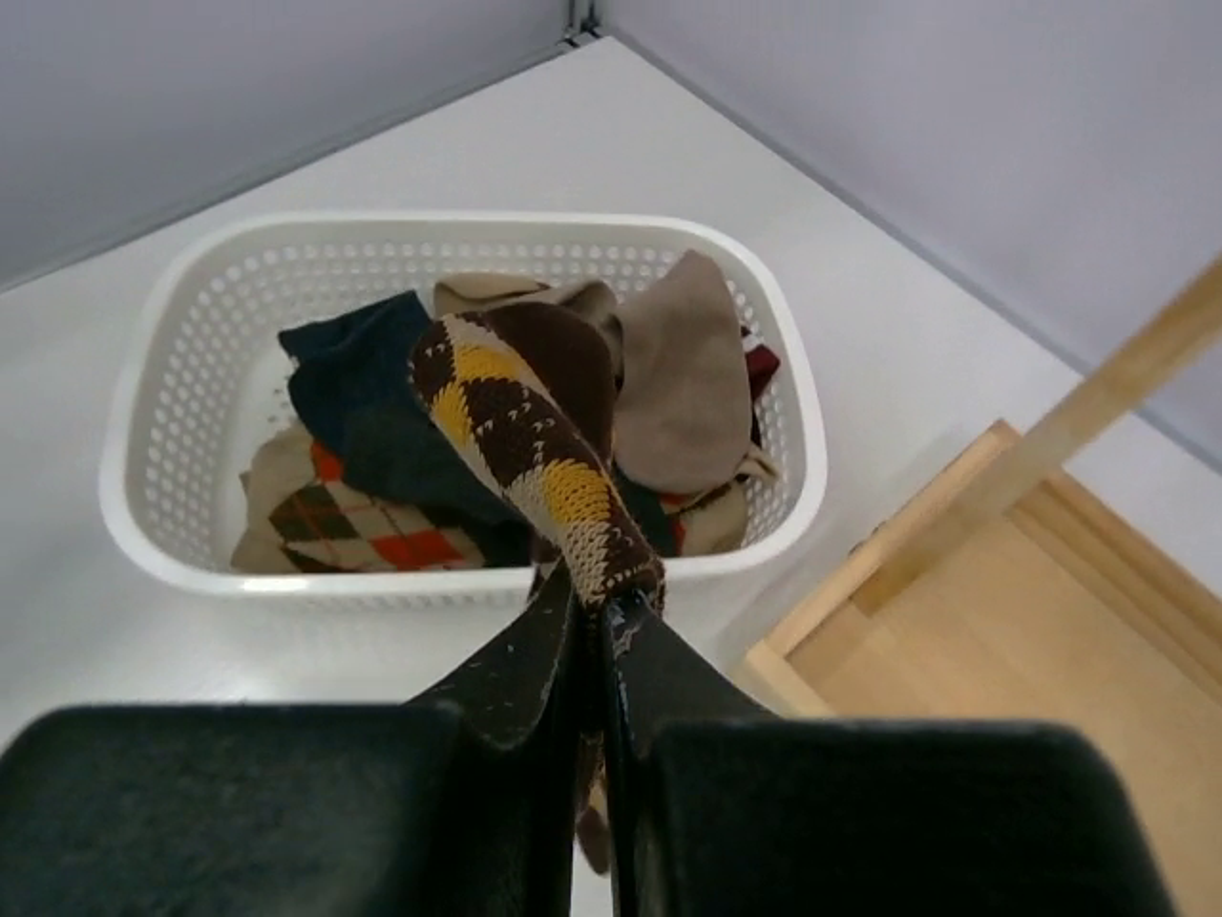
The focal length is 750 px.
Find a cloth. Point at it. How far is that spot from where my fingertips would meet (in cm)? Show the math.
Where the fingertips would meet: at (592, 566), depth ≈ 14.9 cm
Cloth: at (684, 396), depth ≈ 42.3 cm
Ahead = object depth - fingertip depth = 42.3 - 14.9 = 27.4 cm
Right of the fingertips ≈ 4.5 cm
Down from the fingertips ≈ -5.9 cm
Distance = sqrt(ahead^2 + right^2 + down^2) = sqrt(27.4^2 + 4.5^2 + (-5.9)^2) = 28.4 cm
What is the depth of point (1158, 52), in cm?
44.7
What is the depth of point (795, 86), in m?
0.639
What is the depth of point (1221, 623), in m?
0.409
